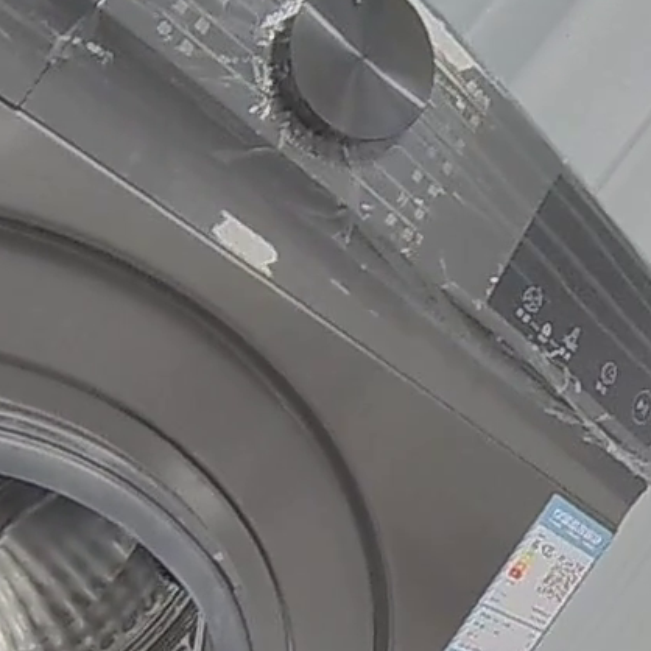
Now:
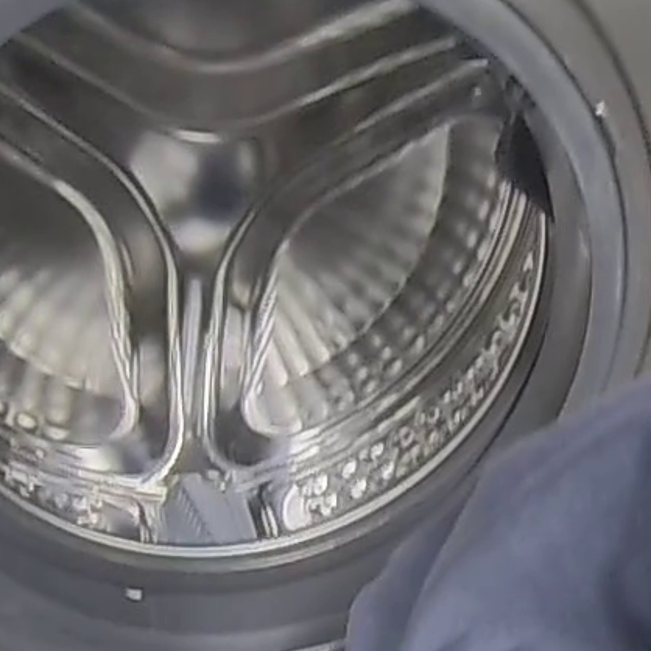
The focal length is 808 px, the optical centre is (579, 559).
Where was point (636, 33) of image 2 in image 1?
[252, 483]
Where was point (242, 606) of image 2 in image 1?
out of view
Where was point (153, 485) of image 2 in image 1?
out of view
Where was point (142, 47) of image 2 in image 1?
out of view
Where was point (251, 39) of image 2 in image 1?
out of view
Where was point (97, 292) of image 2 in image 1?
out of view
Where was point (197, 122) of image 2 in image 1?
out of view
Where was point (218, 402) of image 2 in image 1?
out of view
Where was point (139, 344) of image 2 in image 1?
out of view
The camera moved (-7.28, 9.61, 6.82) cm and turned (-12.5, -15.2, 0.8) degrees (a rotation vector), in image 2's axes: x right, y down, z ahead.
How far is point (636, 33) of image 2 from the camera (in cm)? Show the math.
Same point in image 1: (252, 483)
Lens distortion: too large to triangulate
Estimated depth ≈ 27.7 cm
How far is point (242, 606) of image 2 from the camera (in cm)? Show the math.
Same point in image 1: out of view, so can't triangulate
Estimated depth ≈ 39.1 cm
